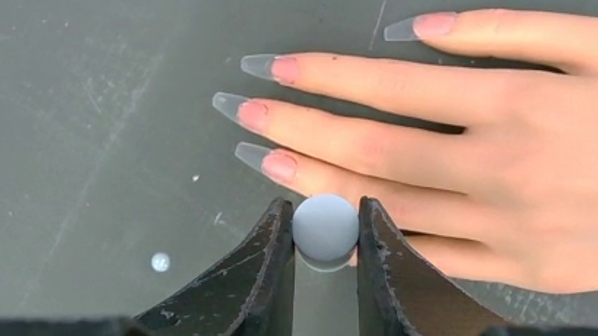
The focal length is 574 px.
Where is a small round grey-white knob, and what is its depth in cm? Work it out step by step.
Pixel: (325, 227)
Edge pixels: (325, 194), (325, 269)
Apparent span = 269 - 194 = 75 px
True span ~ 1.7 cm
Distance = focal length * true span / apparent span = 574 * 1.7 / 75 = 13.0 cm
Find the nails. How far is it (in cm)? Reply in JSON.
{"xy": [253, 160], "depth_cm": 20.0}
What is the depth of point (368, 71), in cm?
18.6
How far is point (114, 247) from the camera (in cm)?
20.5
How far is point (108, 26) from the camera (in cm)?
21.2
